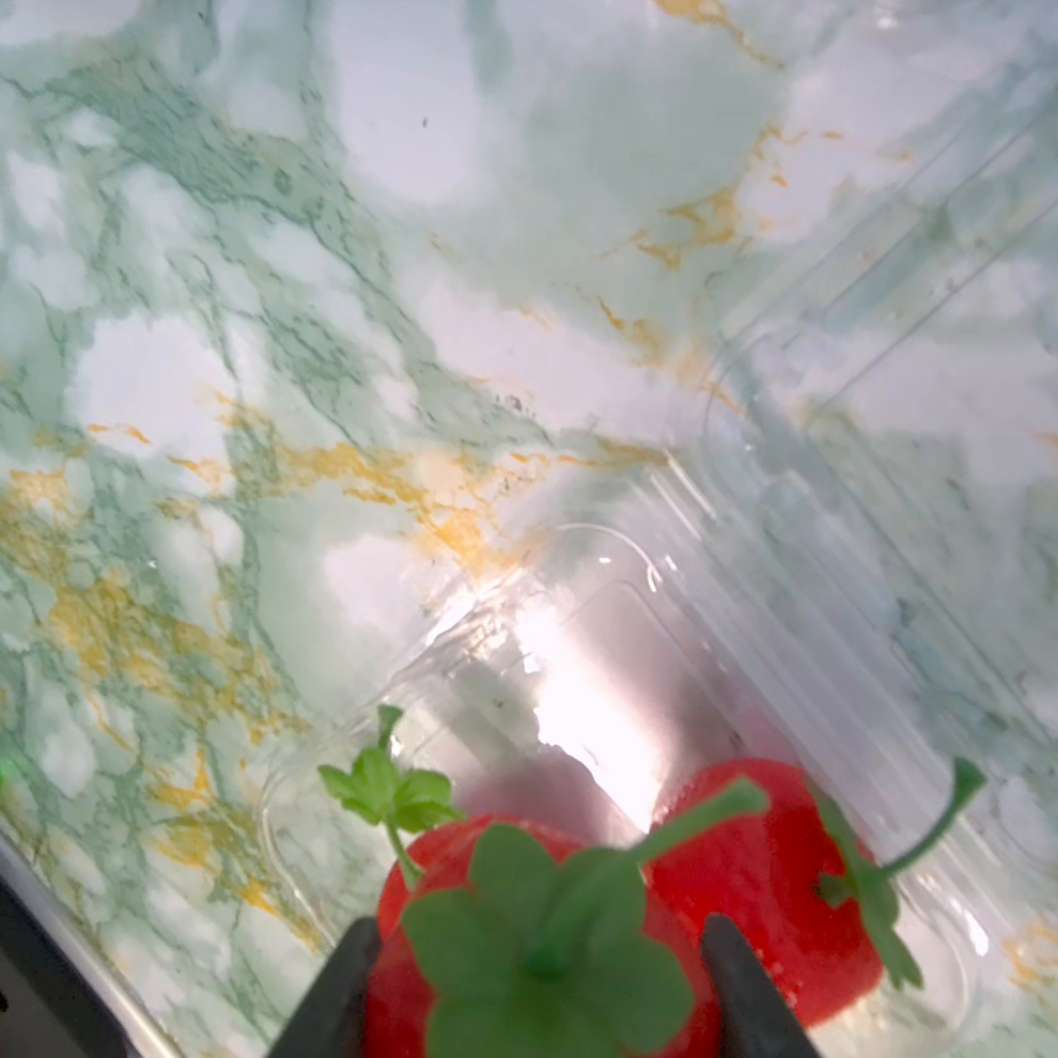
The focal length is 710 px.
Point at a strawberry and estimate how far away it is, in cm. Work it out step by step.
Position in the image: (538, 1011)
Endpoints: (380, 953), (718, 1019)
Size in the image = √((718 − 380)² + (1019 − 953)²) = 344 px
Real size ≈ 3.4 cm
Depth = focal length × real size / size in the image = 710 × 3.4 / 344 = 7.0 cm
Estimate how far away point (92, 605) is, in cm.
18.8
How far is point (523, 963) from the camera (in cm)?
7.0
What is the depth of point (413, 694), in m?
0.160
